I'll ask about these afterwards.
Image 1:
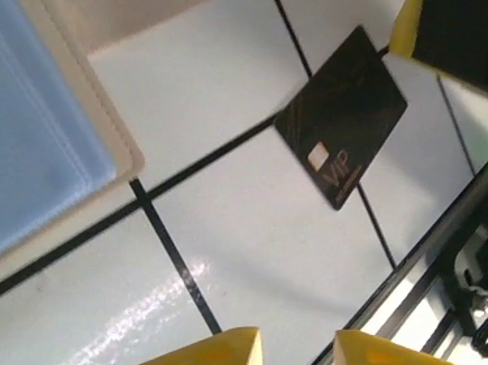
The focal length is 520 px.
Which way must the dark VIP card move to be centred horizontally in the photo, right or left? Left
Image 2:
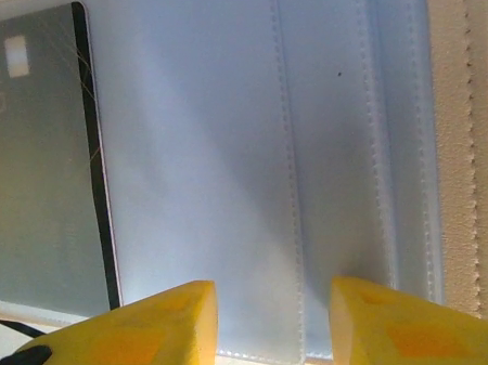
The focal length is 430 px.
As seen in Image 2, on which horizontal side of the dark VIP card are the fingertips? Right
